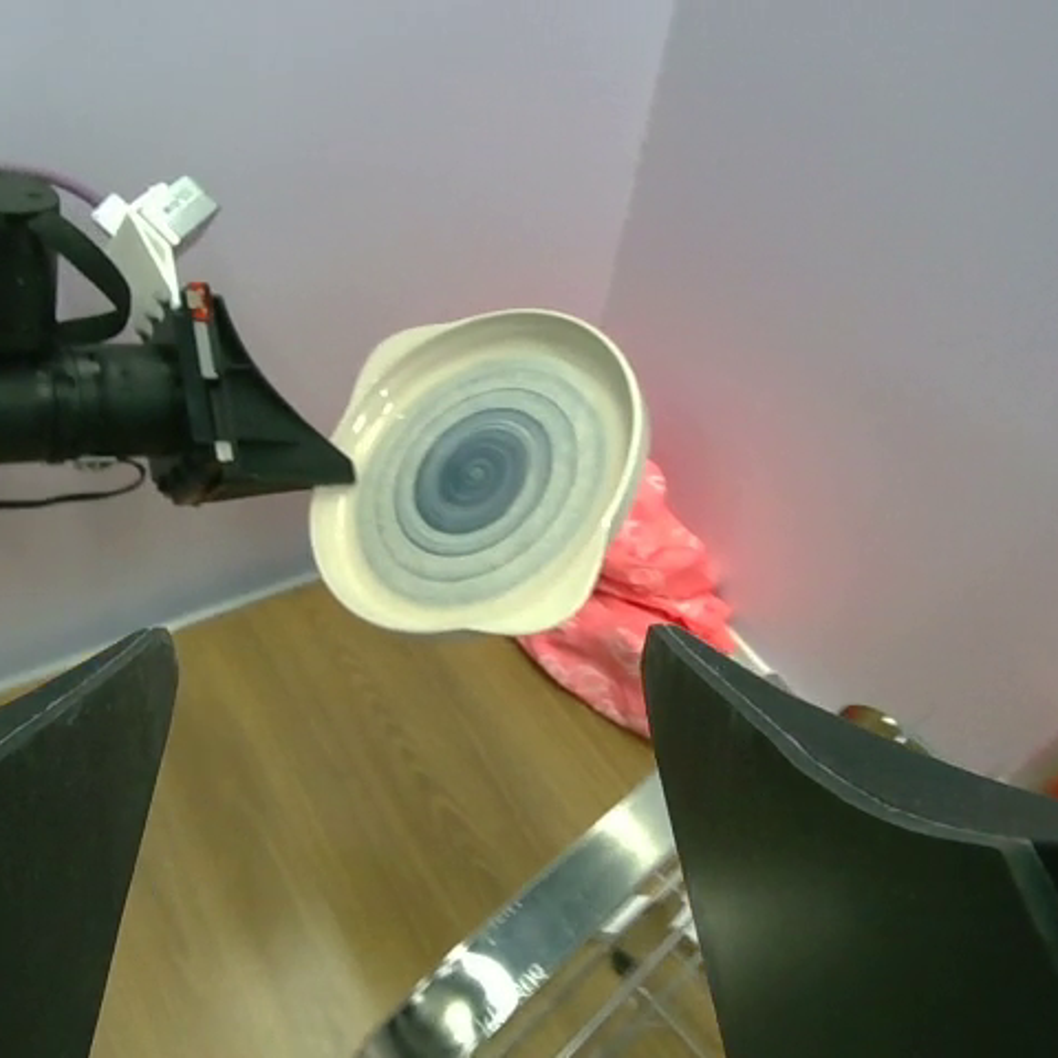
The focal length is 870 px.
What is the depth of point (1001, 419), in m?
0.56
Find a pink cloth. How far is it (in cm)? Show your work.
Position in the image: (657, 574)
Edges: (584, 699), (700, 543)
Size in pixels = √((700 − 584)² + (699 − 543)²) = 194 px
True size ≈ 17.6 cm
Depth = focal length × true size / size in pixels = 870 × 17.6 / 194 = 78.9 cm
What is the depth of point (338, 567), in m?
0.44
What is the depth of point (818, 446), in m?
0.70
